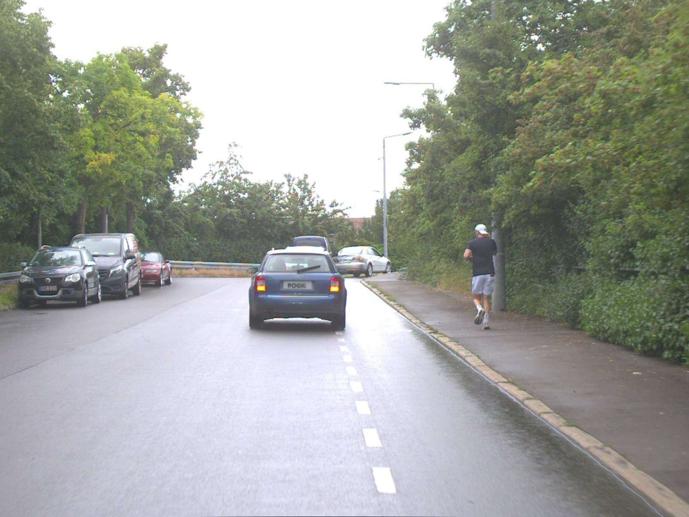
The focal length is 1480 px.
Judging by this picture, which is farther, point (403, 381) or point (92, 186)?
point (92, 186)

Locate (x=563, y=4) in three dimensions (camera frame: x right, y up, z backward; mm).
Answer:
(5052, 5792, -34043)

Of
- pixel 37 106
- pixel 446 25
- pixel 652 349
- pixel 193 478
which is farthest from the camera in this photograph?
pixel 37 106

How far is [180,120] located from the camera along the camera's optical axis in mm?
53618

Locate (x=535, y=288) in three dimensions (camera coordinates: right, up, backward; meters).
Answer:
(4.20, -0.64, -32.54)

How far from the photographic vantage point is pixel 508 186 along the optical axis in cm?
2986

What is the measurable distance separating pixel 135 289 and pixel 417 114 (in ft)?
31.3

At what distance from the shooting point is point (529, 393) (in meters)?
14.9

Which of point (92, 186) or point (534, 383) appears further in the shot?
point (92, 186)

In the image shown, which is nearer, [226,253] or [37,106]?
[37,106]

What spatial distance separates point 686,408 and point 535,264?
20.5m

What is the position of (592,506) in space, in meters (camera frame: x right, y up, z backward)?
(1.44, -1.43, -8.61)

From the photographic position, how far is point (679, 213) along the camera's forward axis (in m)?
17.1

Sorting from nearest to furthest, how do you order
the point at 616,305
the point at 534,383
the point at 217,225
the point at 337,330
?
the point at 534,383
the point at 616,305
the point at 337,330
the point at 217,225

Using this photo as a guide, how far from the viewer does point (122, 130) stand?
51319mm

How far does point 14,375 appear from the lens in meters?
16.4

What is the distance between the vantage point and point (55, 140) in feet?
124

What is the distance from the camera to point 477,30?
34.2 meters

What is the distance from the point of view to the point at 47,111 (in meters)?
37.2

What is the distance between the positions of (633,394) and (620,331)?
5.54m

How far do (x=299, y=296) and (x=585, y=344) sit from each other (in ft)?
18.9

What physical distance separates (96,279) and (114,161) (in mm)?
13822

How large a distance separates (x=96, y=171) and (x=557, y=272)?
26.7 metres
